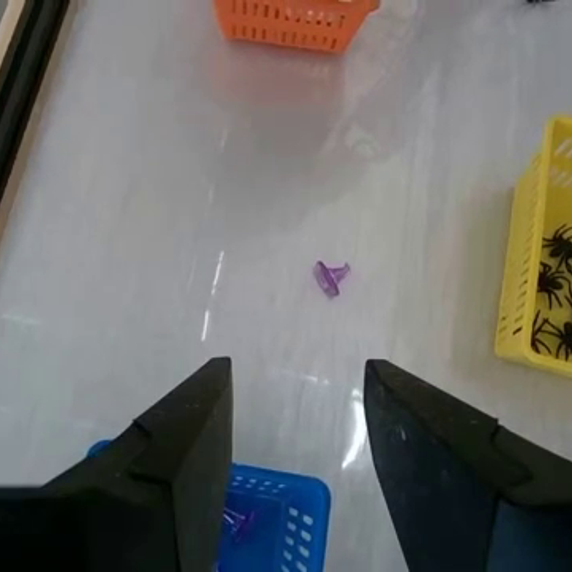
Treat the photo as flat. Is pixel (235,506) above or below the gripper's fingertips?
below
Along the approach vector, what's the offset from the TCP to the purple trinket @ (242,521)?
approx. 122 millimetres
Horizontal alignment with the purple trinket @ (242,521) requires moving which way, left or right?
left
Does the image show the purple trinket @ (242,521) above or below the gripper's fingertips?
below
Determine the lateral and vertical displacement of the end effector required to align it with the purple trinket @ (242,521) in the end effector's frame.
left: 17 millimetres / down: 157 millimetres
